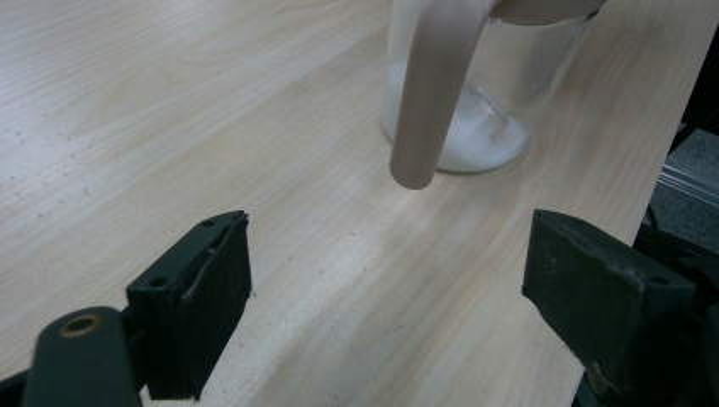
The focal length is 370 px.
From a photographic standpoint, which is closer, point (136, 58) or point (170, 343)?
point (170, 343)

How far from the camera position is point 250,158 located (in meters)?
0.182

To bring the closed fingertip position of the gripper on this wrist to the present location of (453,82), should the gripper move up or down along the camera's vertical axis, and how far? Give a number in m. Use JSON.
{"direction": "up", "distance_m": 0.043}

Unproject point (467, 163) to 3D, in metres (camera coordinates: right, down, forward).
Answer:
(0.051, -0.019, 0.176)

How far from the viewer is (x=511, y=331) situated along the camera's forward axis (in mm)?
136

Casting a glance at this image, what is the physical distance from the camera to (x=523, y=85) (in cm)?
14.6

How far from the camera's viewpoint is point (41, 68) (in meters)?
0.215

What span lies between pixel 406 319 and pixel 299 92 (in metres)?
0.143

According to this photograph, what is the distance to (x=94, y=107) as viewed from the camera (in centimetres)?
19.8

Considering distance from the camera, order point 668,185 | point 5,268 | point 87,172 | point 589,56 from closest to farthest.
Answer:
1. point 5,268
2. point 87,172
3. point 589,56
4. point 668,185

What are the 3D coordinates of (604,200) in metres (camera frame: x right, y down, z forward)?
(0.118, -0.001, 0.177)

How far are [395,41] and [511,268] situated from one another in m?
0.110

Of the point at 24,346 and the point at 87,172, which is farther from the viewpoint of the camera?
the point at 87,172

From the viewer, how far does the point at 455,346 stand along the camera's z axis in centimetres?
13.1

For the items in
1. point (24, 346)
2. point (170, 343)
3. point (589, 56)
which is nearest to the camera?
point (170, 343)

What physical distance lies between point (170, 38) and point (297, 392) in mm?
236

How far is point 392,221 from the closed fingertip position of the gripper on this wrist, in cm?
5.1

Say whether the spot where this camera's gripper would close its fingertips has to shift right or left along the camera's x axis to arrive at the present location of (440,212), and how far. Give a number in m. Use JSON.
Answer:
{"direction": "right", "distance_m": 0.027}

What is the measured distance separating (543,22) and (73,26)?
0.947 ft

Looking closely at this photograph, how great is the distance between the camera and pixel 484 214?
168 mm

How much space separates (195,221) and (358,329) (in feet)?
0.275

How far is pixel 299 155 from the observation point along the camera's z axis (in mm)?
185

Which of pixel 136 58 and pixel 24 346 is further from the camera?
pixel 136 58

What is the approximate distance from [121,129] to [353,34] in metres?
0.158

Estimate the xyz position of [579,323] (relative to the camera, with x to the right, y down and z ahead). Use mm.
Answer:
(46, 25, 77)

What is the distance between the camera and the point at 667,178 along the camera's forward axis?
0.832m

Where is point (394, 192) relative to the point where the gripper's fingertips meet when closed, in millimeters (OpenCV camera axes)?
(7, -13, 61)
